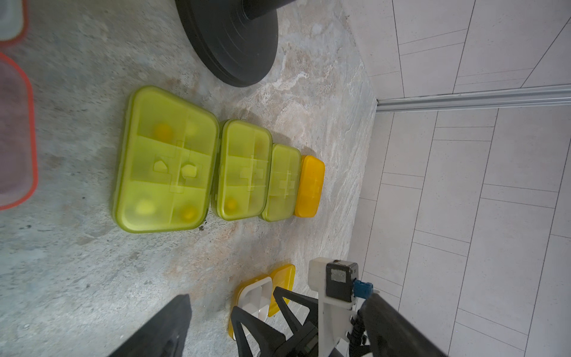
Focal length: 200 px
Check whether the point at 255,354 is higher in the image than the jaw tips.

no

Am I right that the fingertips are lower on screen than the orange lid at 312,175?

yes

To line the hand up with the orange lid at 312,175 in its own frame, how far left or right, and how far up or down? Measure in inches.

right by 2.2 / down by 1.6

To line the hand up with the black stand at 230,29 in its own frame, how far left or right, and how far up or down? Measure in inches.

left by 1.6 / up by 4.9

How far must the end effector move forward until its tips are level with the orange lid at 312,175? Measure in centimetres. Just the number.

23.3

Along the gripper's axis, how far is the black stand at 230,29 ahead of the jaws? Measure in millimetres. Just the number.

148

